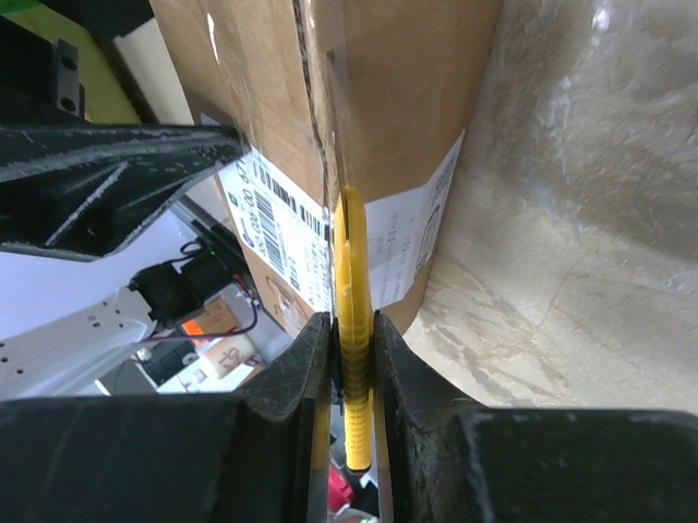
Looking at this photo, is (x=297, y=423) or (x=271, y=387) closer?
(x=297, y=423)

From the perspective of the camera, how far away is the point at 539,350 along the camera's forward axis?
20.2cm

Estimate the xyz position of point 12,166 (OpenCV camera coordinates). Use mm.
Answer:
(-95, -28, 116)

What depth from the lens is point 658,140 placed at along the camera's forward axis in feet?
0.36

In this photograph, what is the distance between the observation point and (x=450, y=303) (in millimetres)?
240

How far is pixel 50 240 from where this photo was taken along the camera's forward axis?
14.9 centimetres

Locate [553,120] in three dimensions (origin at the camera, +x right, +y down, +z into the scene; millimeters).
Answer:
(59, -45, 129)

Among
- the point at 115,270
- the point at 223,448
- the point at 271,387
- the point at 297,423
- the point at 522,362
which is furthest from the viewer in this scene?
the point at 115,270

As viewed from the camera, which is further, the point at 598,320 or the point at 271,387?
the point at 598,320

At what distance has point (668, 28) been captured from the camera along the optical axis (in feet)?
0.31

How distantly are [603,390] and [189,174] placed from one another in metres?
0.19

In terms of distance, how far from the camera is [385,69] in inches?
3.73

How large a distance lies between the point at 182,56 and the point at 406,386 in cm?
11.7

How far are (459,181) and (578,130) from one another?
0.06 meters

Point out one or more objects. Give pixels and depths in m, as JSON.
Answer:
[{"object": "yellow utility knife", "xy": [351, 272], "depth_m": 0.111}]

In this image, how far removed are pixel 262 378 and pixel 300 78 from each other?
0.206 ft

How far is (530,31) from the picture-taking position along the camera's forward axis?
0.387 feet

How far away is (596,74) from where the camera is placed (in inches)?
4.40
